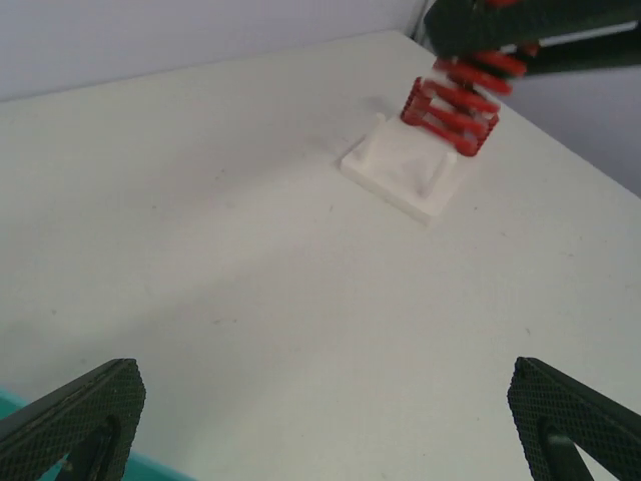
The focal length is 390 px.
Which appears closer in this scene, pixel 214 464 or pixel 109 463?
pixel 109 463

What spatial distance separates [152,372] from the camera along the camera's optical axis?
26.8 cm

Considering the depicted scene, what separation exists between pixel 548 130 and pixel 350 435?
58.8 centimetres

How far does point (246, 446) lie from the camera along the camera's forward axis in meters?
0.252

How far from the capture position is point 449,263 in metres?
0.382

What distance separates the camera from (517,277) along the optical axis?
0.388 meters

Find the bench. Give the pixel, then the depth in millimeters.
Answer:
[251, 282], 327 millimeters

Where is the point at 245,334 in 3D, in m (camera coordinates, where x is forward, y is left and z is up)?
(0.298, 0.056, -0.068)

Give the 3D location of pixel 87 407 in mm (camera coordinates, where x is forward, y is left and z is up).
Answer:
(77, 46, -32)

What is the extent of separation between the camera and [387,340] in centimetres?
31.8

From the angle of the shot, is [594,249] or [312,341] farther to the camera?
[594,249]

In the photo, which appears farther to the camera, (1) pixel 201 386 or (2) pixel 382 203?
(2) pixel 382 203

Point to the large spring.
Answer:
(456, 100)

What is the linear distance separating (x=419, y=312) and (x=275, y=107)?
0.983 ft

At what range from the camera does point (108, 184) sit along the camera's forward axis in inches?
14.09

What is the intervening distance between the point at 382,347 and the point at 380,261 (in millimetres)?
85

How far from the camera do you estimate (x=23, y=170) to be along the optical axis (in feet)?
1.146

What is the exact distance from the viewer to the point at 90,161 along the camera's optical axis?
1.217 ft

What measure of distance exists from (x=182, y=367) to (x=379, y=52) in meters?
0.558
